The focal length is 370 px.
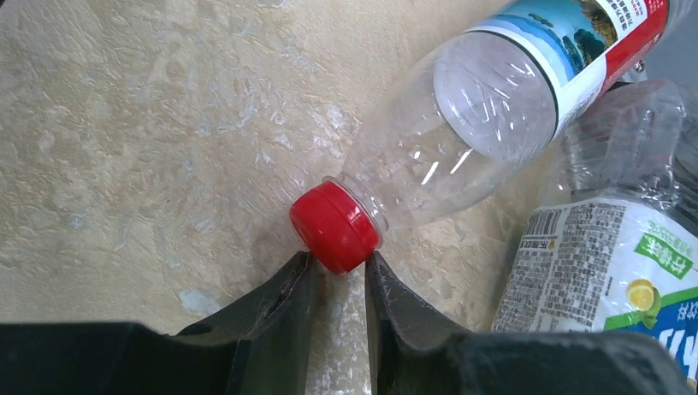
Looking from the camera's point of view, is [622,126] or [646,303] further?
[622,126]

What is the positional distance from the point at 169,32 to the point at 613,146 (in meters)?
0.196

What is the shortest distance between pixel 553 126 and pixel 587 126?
0.053 meters

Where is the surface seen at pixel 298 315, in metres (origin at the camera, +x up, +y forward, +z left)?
(-0.032, 0.100, 0.014)

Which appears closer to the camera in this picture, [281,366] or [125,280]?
[281,366]

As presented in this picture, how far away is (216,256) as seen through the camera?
0.469ft

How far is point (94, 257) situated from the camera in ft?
0.424

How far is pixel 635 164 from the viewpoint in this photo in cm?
14.8

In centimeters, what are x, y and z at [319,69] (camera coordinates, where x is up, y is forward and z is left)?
(6.0, 17.3, 1.4)

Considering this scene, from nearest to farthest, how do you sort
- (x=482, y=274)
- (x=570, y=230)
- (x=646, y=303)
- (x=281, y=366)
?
(x=281, y=366), (x=646, y=303), (x=570, y=230), (x=482, y=274)

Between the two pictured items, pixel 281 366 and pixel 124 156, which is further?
pixel 124 156

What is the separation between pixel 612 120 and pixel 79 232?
0.223 m

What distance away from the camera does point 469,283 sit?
0.181 m

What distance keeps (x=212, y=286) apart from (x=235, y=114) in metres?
0.071

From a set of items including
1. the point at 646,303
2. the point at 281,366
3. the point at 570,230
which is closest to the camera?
the point at 281,366

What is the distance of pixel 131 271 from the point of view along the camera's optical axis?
132 mm

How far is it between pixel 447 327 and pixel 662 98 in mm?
158

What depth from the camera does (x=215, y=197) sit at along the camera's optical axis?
14.7 cm

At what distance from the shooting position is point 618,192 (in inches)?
5.63

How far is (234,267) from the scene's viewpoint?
0.145 metres

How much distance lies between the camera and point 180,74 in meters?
0.151

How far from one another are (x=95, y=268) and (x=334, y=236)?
3.32 inches

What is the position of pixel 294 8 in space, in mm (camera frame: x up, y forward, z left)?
(90, 175, 26)
